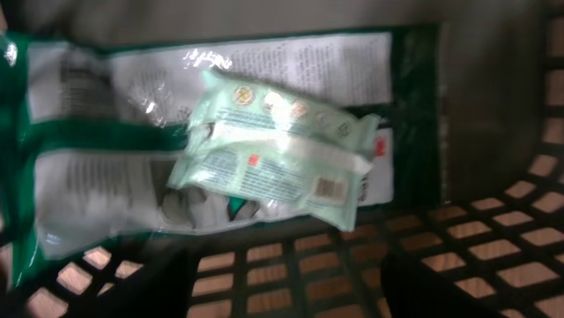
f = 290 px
hey, could you tell me where the package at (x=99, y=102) is compared to the gripper's fingertips? i'd like x, y, z in mm, with the camera's axes being x right, y down, z forward.
[-116, -69, 84]
I'm trying to figure out where the barcode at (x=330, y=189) is compared to the tips of the gripper fingers. Can you give me x, y, z in mm? The axes follow the camera: x right, y down, z forward.
[33, -13, 105]
